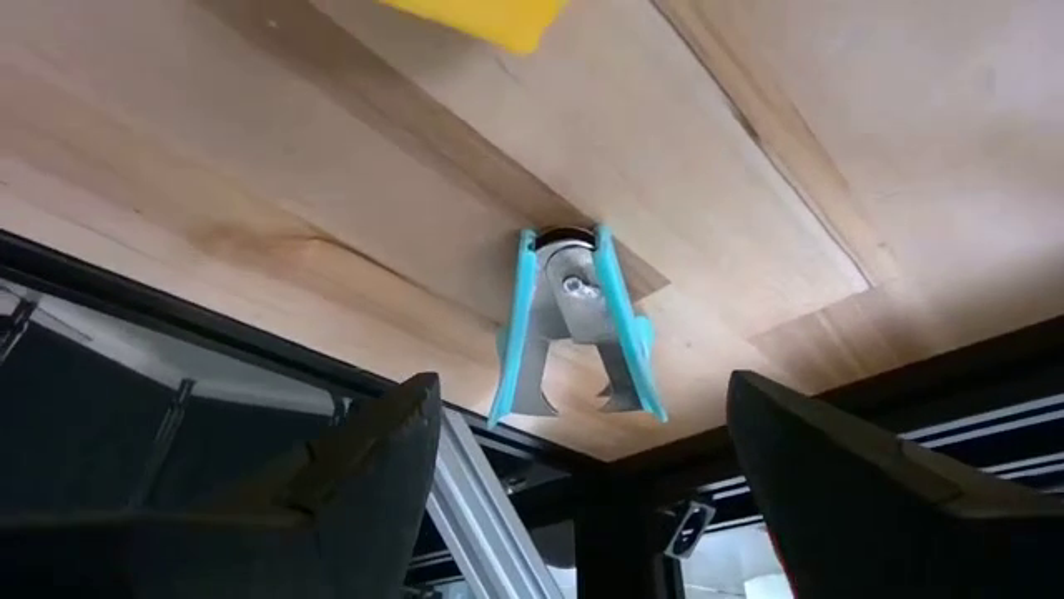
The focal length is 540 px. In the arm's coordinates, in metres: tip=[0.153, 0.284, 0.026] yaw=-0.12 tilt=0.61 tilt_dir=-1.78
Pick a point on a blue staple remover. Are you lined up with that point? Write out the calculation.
Blue staple remover: pixel (571, 292)
Spot straight below the gripper: (594, 304)
Gap right in the image ≈ -0.006 m
Gap up in the image ≈ 0.004 m
Image right, in the arm's axes = (cos(yaw), sin(yaw)) = (cos(-0.12), sin(-0.12)) = (0.993, -0.120)
Image up, in the arm's axes = (-sin(yaw), cos(yaw)) = (0.120, 0.993)
Move = gap right · image right + gap up · image up = -0.006 · (0.993, -0.120) + 0.004 · (0.120, 0.993) = (-0.005, 0.005) m
New position = tip + move = (0.153, 0.284) + (-0.005, 0.005) = (0.148, 0.289) m
Length of the move = √((-0.005)² + 0.005²) = 0.007 m
Lined up (within 0.02 m)? 0.007 < 0.02, so yes
